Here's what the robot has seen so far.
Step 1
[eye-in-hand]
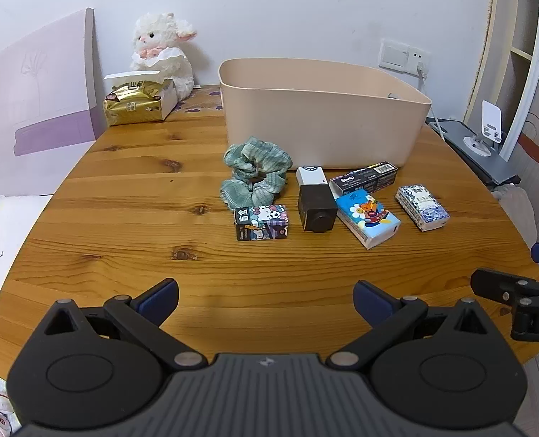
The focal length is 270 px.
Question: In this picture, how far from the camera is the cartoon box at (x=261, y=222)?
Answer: 25.6 centimetres

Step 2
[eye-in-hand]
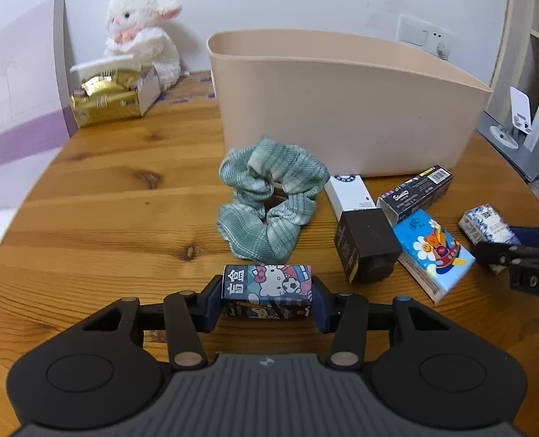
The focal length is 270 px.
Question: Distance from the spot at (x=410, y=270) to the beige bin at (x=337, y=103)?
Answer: 13.5 centimetres

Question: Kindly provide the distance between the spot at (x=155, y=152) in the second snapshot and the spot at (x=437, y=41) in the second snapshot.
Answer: 71.7 centimetres

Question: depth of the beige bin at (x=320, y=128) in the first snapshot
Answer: 30.0 centimetres

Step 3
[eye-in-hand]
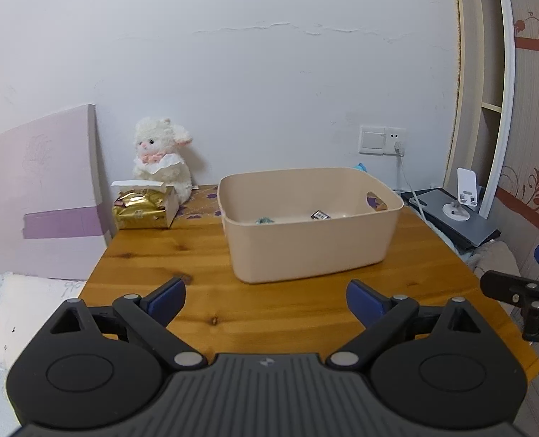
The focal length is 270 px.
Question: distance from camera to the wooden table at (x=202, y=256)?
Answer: 48.2 centimetres

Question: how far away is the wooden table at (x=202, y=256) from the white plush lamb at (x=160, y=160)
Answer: 28.9 centimetres

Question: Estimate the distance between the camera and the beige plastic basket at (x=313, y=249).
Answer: 38.4 centimetres

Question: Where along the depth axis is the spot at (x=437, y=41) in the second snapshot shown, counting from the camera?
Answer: 47.8 centimetres

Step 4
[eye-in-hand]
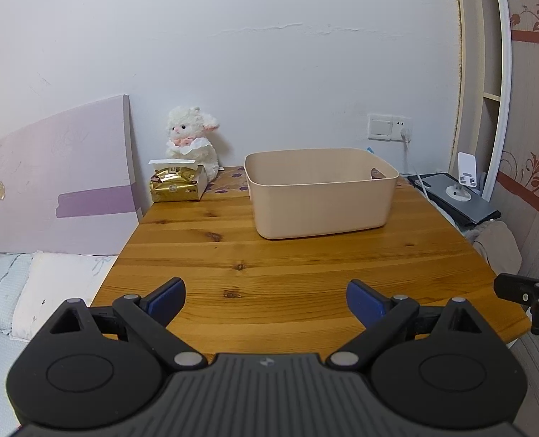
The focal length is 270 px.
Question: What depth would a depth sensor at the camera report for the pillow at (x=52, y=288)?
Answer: 68.8 centimetres

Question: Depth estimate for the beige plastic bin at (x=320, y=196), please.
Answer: 45.1 centimetres

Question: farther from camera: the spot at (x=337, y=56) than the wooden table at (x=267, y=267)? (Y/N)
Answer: Y

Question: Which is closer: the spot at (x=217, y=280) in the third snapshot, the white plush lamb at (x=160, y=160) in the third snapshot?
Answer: The spot at (x=217, y=280) in the third snapshot

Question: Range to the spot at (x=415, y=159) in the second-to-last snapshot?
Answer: 82.1 centimetres

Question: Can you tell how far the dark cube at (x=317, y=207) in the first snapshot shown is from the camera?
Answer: 26.2 centimetres

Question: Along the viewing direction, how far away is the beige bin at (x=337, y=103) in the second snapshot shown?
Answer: 17.6 centimetres

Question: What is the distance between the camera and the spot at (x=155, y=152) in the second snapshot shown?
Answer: 29.0 centimetres

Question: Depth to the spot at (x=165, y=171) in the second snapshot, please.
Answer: 26.4 centimetres

